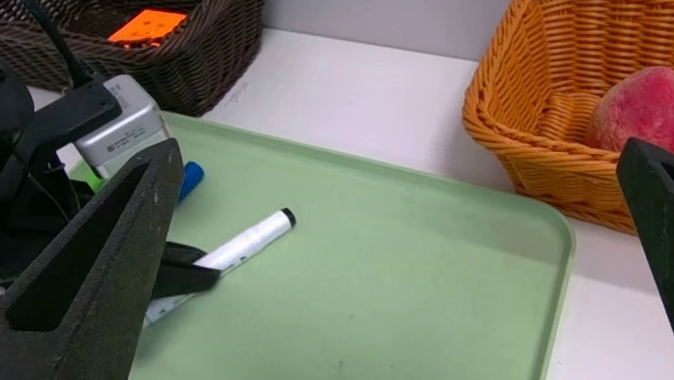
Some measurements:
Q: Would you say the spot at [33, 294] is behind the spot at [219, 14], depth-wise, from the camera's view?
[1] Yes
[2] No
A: [2]
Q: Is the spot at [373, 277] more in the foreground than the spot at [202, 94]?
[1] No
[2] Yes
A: [2]
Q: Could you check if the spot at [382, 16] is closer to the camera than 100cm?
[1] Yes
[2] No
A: [1]
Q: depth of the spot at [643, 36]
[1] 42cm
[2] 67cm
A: [1]
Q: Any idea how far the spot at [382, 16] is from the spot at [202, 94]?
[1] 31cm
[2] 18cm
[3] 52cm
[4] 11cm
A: [2]
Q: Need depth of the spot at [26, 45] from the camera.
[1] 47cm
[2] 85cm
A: [1]
